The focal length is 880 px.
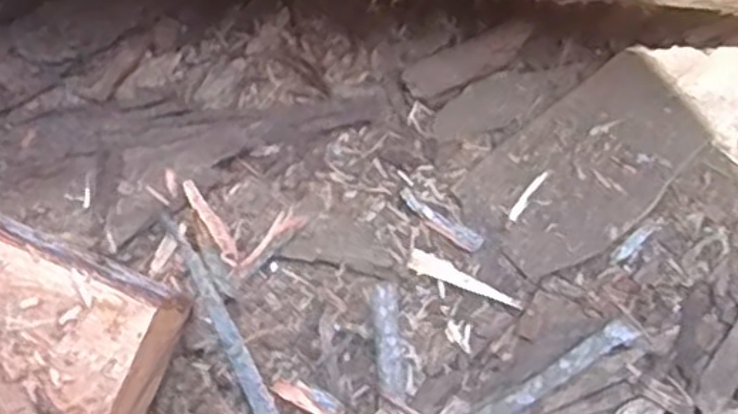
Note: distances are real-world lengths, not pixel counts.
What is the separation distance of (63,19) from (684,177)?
0.671 metres

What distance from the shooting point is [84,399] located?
675mm

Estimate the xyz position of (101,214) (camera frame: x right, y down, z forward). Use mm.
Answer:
(-278, 7, 895)

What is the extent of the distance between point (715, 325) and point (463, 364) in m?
0.248

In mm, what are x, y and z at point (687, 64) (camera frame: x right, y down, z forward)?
(336, -151, 972)

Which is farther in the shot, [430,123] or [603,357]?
[430,123]

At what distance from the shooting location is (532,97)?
96.9cm

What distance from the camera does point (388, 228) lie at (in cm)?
92.0

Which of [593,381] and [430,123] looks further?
[430,123]

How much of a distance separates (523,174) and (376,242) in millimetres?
170

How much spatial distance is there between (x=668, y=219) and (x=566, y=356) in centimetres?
18.2

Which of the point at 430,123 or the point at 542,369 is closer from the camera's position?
the point at 542,369

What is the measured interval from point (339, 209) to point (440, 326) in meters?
0.159

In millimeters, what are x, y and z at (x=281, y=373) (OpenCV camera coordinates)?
(-89, 170, 889)

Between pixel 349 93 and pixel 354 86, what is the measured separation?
0.012m

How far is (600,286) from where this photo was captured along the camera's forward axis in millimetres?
913

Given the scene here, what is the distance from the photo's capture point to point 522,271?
91.2 centimetres

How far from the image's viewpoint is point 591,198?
93.0cm

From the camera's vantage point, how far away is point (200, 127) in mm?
920

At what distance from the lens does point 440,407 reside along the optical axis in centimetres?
88.2

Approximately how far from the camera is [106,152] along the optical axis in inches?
35.37
